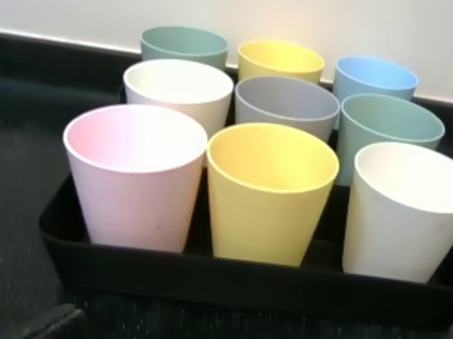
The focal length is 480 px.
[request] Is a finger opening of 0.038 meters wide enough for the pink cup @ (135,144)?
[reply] No
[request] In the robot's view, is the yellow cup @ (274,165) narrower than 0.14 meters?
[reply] Yes
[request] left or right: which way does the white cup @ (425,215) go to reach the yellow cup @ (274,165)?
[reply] Left
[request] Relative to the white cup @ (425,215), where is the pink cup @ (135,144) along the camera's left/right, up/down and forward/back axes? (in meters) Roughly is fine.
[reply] Left 0.17 meters; up 0.04 meters; forward 0.04 meters
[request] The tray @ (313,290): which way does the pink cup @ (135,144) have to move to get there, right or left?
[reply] Right
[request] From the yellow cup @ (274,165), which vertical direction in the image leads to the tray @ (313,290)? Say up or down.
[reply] Down
